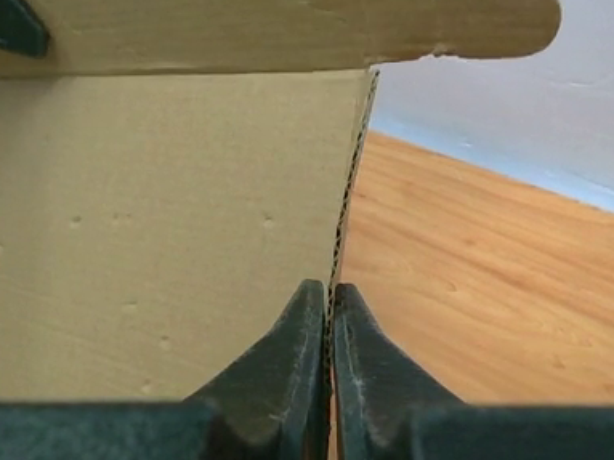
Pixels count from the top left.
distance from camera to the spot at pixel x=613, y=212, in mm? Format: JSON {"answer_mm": 493}
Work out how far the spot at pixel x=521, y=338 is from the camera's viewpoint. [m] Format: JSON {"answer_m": 0.400}
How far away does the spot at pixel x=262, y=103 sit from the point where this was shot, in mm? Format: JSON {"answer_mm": 197}
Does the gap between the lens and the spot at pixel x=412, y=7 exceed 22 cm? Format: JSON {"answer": false}
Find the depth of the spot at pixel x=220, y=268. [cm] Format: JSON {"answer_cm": 20.2}
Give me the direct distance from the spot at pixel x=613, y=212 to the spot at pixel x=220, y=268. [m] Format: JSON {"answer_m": 0.402}
